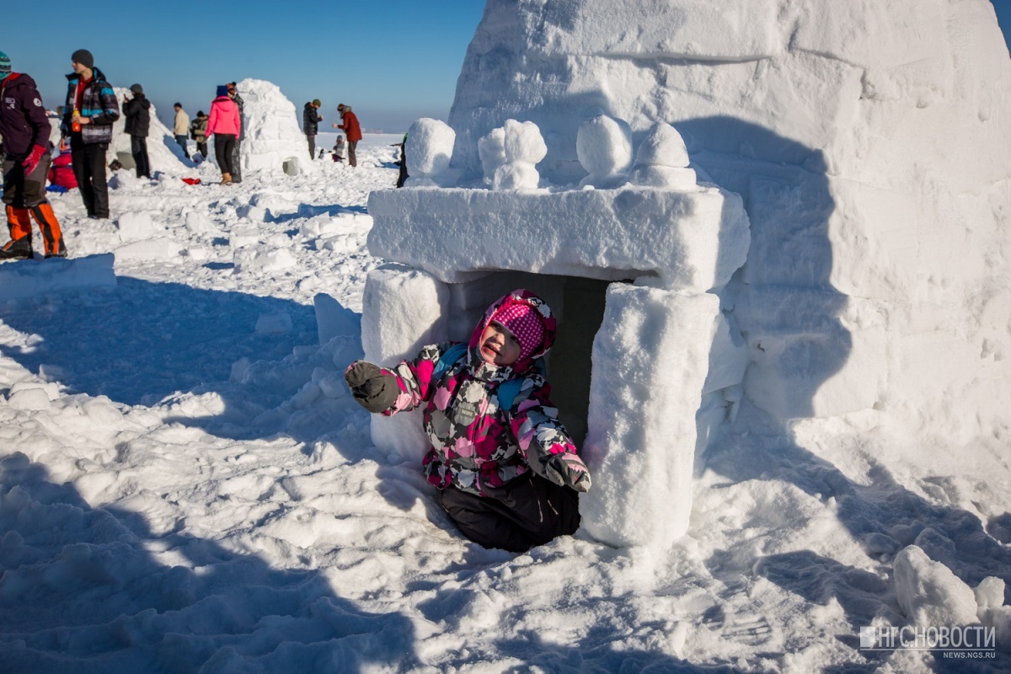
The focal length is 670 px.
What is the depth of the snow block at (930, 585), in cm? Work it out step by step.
Edge pixels: (895, 591), (973, 591)
True size ≈ 24.7 cm
Size in the image = 973 - 895 = 78 px
Distance = focal length × true size / size in the image = 670 × 24.7 / 78 = 212.2 cm
